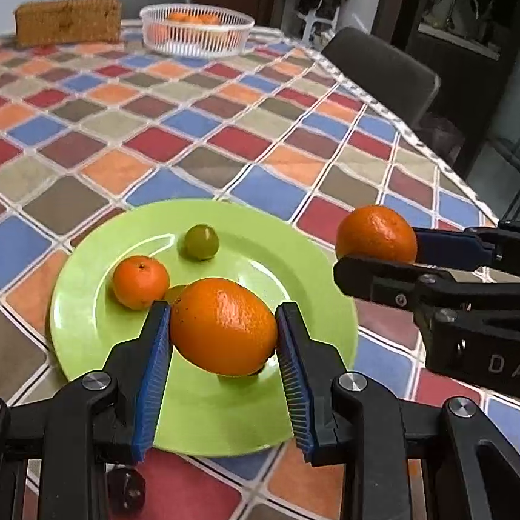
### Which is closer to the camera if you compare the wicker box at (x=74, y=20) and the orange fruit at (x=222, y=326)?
the orange fruit

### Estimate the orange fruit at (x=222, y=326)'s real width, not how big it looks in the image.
3 cm

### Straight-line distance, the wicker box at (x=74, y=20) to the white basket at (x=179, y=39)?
25 cm

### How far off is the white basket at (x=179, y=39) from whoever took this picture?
72 cm

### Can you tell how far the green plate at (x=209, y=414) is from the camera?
20 cm

